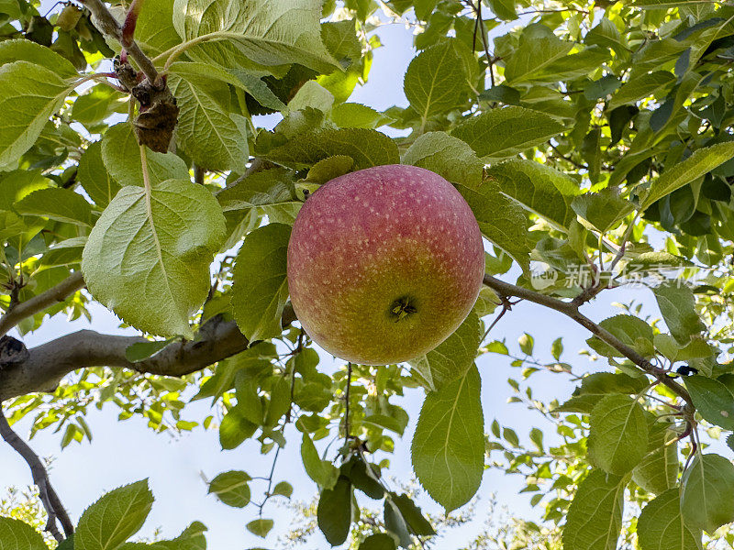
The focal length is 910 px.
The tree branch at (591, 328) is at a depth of 46.4 cm.
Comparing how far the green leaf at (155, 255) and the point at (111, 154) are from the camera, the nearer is the green leaf at (155, 255).
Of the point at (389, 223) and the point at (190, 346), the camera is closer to the point at (389, 223).
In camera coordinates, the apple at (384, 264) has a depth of 34.6 cm.
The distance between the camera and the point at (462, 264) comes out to 36.0 cm.
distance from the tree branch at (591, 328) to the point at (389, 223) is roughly 16.5 cm
